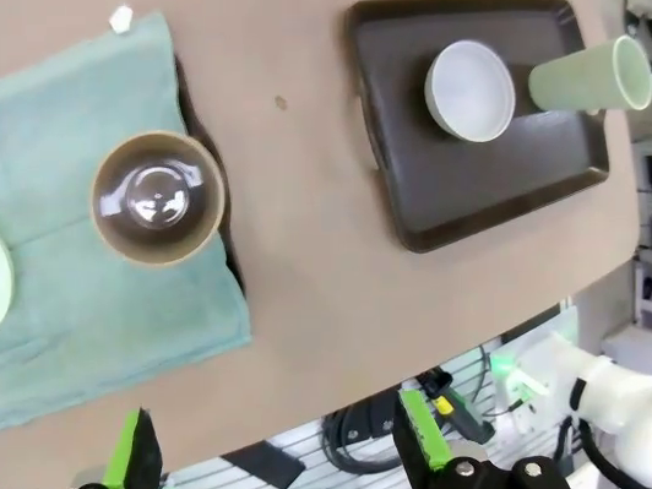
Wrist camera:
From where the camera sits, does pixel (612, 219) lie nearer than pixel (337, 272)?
no
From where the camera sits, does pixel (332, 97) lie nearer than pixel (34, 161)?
no
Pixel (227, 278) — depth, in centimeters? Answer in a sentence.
I'd estimate 42.7 centimeters.
